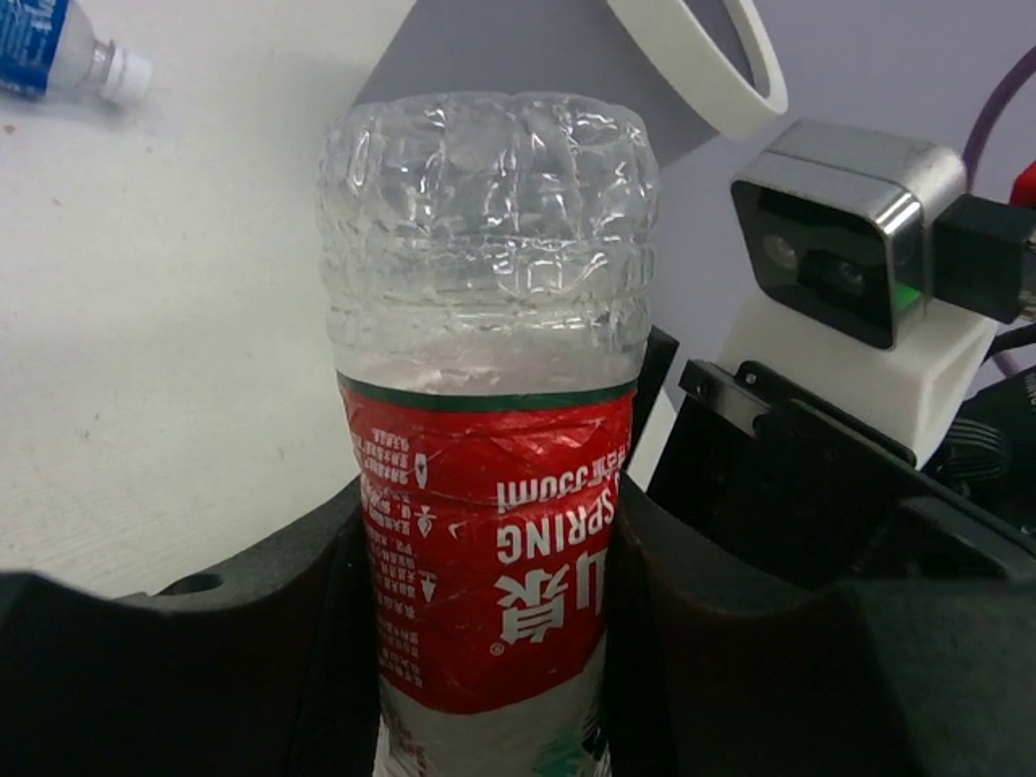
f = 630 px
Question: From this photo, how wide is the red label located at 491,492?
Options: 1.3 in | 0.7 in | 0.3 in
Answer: 1.3 in

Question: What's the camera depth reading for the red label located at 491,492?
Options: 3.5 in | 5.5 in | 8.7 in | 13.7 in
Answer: 3.5 in

